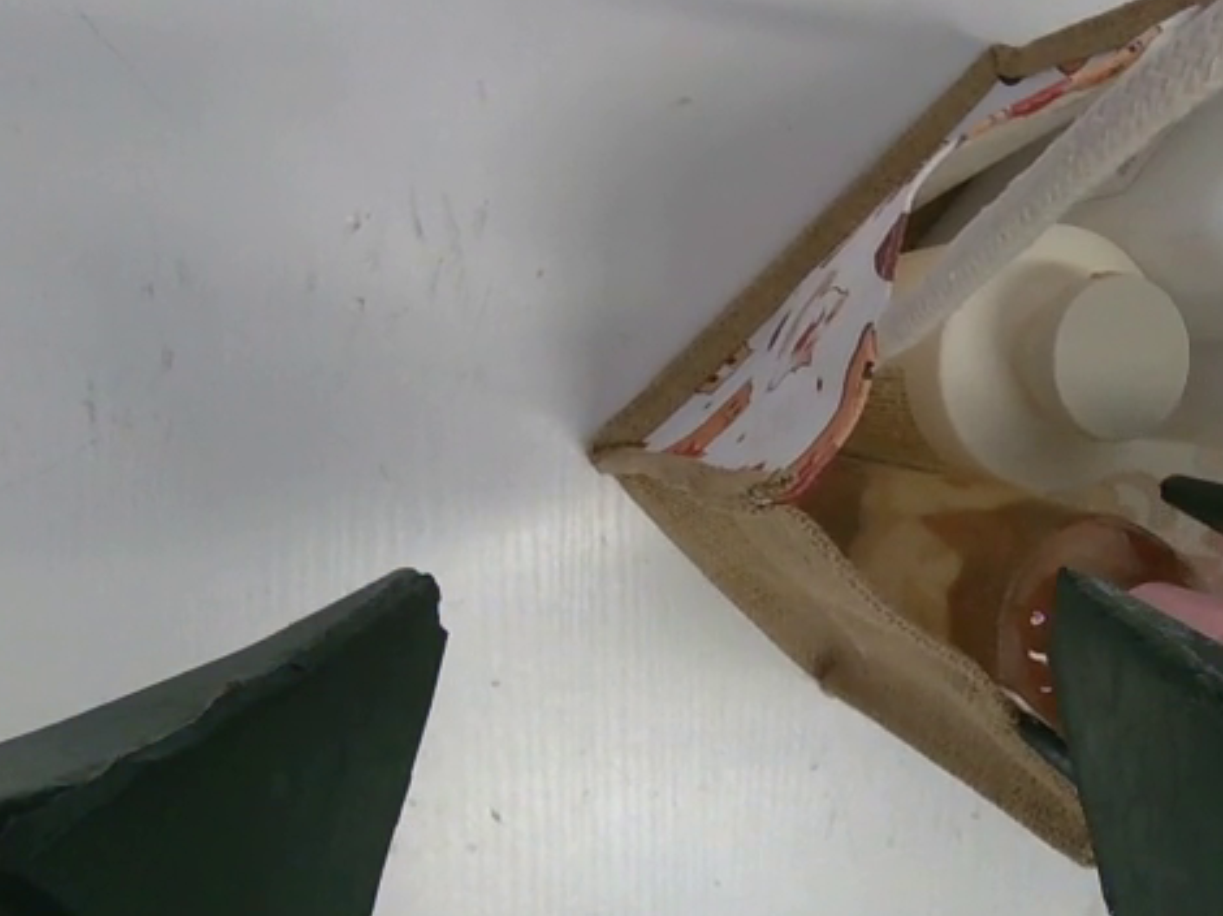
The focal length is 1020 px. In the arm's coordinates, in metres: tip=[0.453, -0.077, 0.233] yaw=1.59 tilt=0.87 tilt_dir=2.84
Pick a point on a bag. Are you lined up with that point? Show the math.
Bag: pixel (781, 394)
Where the gripper would land if lowered straight down: (535, 479)
Gap right in the picture ~ 0.048 m
Gap up in the picture ~ 0.028 m
Picture right, in the arm's axes = (cos(yaw), sin(yaw)) = (cos(1.59), sin(1.59)) = (-0.019, 1.000)
Picture up, in the arm's axes = (-sin(yaw), cos(yaw)) = (-1.000, -0.019)
Move = gap right * picture right + gap up * picture up = 0.048 * (-0.019, 1.000) + 0.028 * (-1.000, -0.019) = (-0.029, 0.047) m
Target = tip + move = (0.453, -0.077) + (-0.029, 0.047) = (0.424, -0.030) m
Distance to move = sqrt((-0.029)**2 + 0.047**2) = 0.055 m
Lined up (within 0.02 m)? 0.055 >= 0.02, so no
